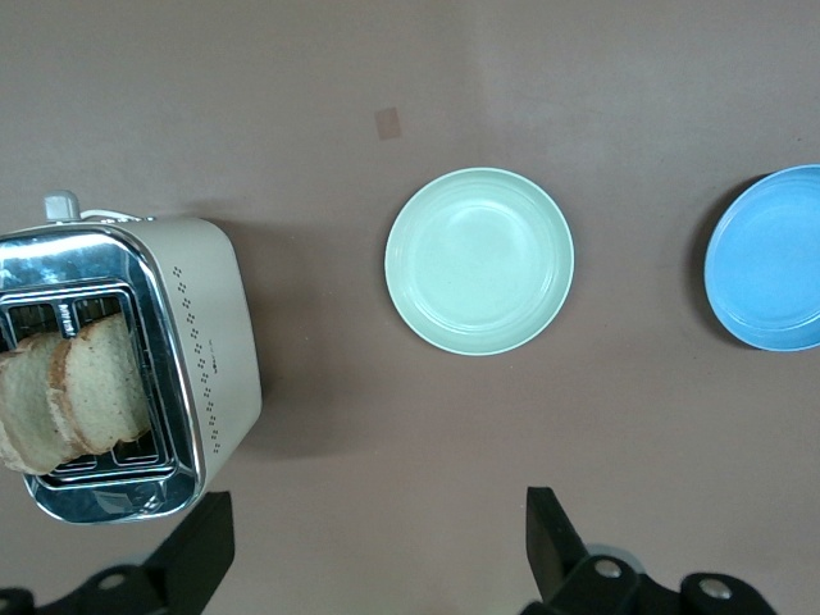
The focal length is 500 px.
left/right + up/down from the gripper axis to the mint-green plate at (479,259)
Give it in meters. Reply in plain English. To line the gripper up with the mint-green plate at (479,259) in its own frame, it should move 0.081 meters right and 0.087 meters up.
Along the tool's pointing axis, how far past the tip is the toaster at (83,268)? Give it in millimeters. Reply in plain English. The fingertips would draw level with the toaster at (83,268) after a forward move of 210 millimeters.
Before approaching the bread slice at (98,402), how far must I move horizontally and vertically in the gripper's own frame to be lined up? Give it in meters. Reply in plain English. The alignment correction needed for the bread slice at (98,402) in the tool frame is 0.229 meters left and 0.024 meters down.
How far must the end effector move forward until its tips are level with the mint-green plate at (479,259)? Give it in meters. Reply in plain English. Projected onto the approach axis, the distance from the fingertips to the mint-green plate at (479,259) comes to 0.383 meters.
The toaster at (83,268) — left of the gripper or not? Yes
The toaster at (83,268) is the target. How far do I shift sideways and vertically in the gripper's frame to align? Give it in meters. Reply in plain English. The sideways and vertical offset from the gripper's axis to the toaster at (83,268) is 0.236 meters left and 0.077 meters up.
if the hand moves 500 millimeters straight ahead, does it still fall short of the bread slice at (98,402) No
